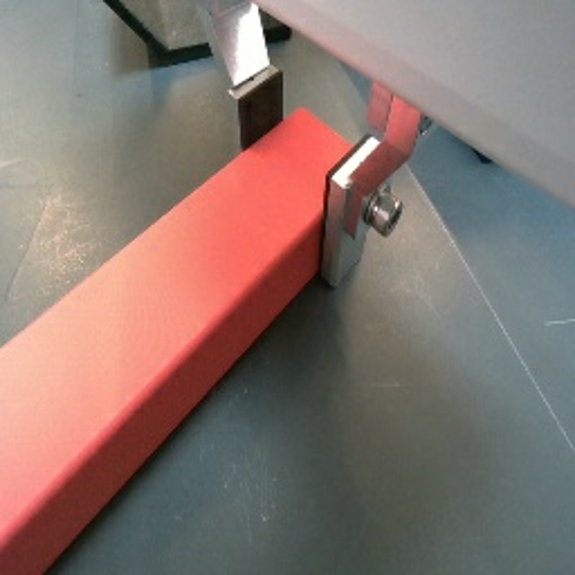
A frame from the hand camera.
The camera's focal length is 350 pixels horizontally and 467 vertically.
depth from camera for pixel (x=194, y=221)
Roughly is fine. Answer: The range from the camera to pixel (x=194, y=221) is 13 cm.
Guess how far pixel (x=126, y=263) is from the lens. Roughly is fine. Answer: The depth at pixel (x=126, y=263) is 12 cm.
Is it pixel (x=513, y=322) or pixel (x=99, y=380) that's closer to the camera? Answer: Of pixel (x=513, y=322) and pixel (x=99, y=380), the one in front from the camera's view is pixel (x=99, y=380).
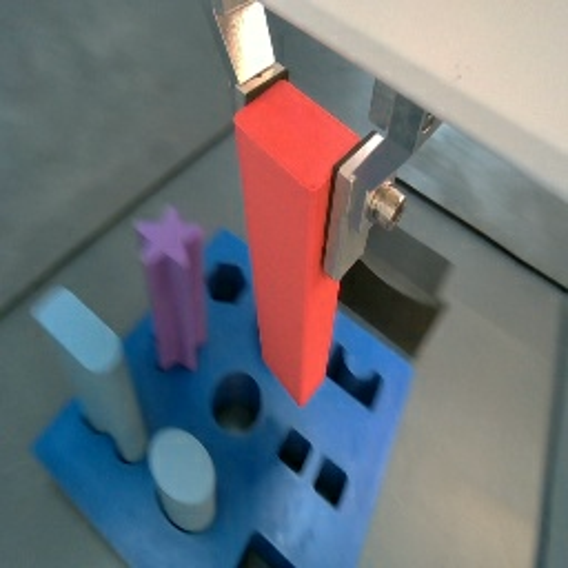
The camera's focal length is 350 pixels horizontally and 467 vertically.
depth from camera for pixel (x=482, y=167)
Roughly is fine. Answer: The range from the camera to pixel (x=482, y=167) is 52 cm.
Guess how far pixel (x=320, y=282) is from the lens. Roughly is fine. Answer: The depth at pixel (x=320, y=282) is 15 cm.
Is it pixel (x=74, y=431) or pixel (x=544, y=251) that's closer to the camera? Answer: Of pixel (x=74, y=431) and pixel (x=544, y=251), the one in front from the camera's view is pixel (x=74, y=431).
